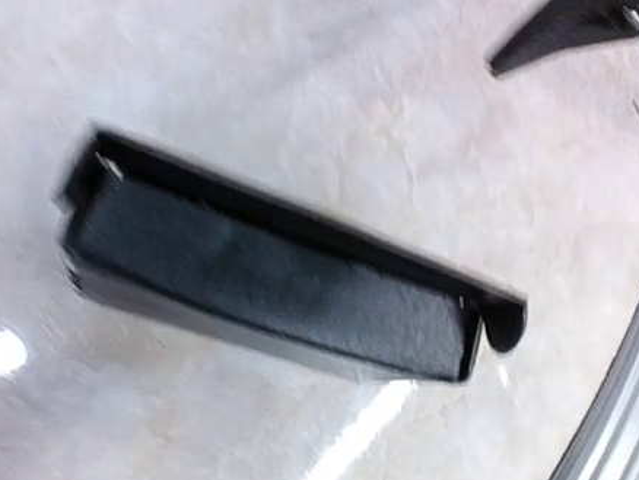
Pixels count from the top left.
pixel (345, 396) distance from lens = 225 millimeters
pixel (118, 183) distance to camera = 127 millimeters
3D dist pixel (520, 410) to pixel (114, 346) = 213 millimeters
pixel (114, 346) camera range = 192 millimeters
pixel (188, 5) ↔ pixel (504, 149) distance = 205 millimeters
